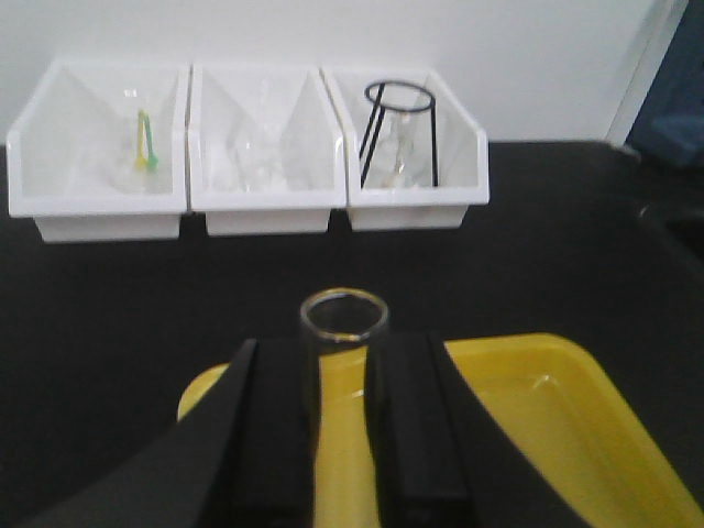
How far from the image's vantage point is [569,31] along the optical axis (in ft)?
2.40

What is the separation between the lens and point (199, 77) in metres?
0.64

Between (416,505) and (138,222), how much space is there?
0.52 m

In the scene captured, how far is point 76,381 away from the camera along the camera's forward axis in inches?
16.71

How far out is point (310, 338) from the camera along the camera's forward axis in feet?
0.38

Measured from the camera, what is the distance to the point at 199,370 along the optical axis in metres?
0.44

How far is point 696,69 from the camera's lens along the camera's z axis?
0.77 meters

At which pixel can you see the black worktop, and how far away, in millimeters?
(132,297), 499 millimeters

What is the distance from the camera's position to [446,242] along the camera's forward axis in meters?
0.61

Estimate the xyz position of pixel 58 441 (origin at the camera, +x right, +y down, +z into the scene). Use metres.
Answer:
(-0.198, 0.141, 0.385)

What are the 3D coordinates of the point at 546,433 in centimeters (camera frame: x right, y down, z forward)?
(16.0, 15.0, 42.7)

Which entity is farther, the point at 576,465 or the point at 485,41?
the point at 485,41

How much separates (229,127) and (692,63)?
0.65 metres

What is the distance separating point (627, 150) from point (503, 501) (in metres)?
0.89

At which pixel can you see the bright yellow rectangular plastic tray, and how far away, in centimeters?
[551,396], 45.4 centimeters

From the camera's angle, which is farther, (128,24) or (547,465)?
(128,24)

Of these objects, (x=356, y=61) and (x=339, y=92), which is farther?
(x=356, y=61)

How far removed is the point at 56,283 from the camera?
505mm

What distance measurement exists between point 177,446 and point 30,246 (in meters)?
0.55
